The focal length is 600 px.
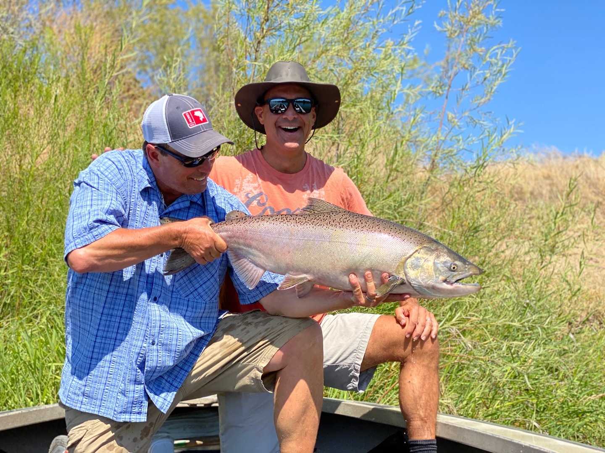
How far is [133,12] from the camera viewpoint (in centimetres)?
682

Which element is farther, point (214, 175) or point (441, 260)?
point (214, 175)

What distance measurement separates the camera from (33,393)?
14.1 ft

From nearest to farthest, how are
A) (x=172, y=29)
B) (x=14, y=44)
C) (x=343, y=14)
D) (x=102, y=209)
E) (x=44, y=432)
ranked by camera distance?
1. (x=102, y=209)
2. (x=44, y=432)
3. (x=343, y=14)
4. (x=14, y=44)
5. (x=172, y=29)

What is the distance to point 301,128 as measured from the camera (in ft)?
13.2

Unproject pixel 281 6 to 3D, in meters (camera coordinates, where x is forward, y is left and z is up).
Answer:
(6.17, 0.22, 2.26)

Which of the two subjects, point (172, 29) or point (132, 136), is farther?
point (172, 29)

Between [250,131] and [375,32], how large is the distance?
1.94 m

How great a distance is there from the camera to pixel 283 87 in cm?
416

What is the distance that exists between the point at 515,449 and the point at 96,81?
6.77 metres

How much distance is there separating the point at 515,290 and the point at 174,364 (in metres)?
4.25

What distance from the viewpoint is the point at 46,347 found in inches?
184

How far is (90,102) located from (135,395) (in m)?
5.00

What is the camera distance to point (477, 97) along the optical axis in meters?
6.70

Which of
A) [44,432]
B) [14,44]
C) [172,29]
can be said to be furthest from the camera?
[172,29]

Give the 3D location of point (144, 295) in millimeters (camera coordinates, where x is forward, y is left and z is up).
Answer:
(2844, 746, -327)

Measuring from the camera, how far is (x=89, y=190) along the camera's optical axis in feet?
8.99

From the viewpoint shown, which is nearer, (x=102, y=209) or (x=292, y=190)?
(x=102, y=209)

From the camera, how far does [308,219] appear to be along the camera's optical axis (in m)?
3.02

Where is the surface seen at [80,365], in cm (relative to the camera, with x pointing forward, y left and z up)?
(276, 102, -64)

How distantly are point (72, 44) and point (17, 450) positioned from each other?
6310 millimetres

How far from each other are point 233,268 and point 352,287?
0.63 metres

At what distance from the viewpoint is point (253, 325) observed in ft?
10.3
